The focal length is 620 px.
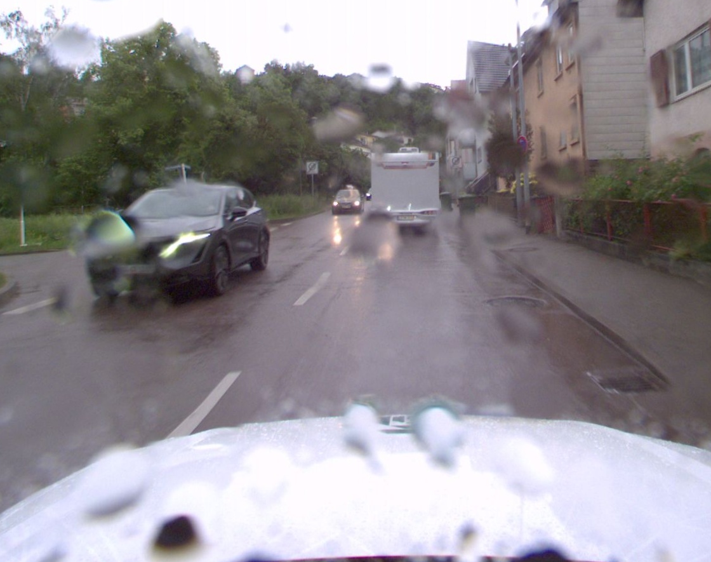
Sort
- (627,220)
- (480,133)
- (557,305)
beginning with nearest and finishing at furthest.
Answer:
(557,305)
(627,220)
(480,133)

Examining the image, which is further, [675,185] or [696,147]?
[696,147]

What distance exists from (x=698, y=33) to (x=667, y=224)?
227 inches

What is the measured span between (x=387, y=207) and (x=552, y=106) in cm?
936

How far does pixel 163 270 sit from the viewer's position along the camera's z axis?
896cm

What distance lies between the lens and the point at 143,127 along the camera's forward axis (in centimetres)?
3813

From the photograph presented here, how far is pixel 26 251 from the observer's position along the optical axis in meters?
25.3

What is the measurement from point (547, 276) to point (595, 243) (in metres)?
3.17

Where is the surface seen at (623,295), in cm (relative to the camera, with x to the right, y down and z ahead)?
(330, 16, 745)

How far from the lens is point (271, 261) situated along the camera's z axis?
40.7 ft

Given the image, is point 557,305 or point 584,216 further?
point 584,216

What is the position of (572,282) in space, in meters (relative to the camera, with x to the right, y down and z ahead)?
(3.05, 0.00, 8.53)

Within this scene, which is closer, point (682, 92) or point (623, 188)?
point (623, 188)

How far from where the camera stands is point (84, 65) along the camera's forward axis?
43.7m

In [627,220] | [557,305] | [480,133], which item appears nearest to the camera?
[557,305]

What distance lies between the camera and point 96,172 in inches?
1509

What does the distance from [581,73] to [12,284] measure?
17.3 meters

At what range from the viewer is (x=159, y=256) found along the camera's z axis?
8.99 m

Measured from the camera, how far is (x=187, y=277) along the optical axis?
9.09 meters

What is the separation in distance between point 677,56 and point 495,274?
28.1 ft

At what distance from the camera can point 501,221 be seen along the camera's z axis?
2196 cm

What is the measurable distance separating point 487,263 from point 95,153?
32633 mm

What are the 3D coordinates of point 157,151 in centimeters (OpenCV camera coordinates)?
(-1250, -825, 3931)
